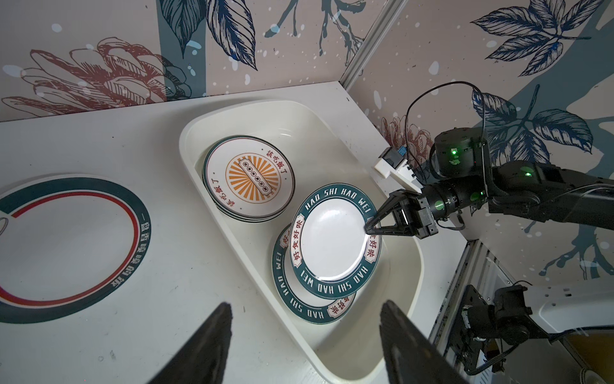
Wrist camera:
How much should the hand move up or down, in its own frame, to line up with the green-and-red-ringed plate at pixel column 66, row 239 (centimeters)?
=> down: 9.9 centimeters
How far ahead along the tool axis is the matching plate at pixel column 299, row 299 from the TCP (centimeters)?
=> ~19.0 centimeters
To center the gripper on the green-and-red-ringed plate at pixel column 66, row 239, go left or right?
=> left
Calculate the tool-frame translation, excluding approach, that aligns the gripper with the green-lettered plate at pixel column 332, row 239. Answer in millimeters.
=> right: 50 millimeters, then down: 156 millimeters
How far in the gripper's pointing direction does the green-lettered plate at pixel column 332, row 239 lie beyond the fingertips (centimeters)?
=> ~23.5 centimeters
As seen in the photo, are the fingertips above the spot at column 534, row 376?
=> yes
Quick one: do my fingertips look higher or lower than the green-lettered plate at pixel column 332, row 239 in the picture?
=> lower
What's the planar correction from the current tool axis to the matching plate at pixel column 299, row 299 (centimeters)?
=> left: 0.7 centimeters, then down: 24.1 centimeters
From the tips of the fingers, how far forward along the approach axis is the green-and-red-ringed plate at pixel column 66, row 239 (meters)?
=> ~0.169 meters
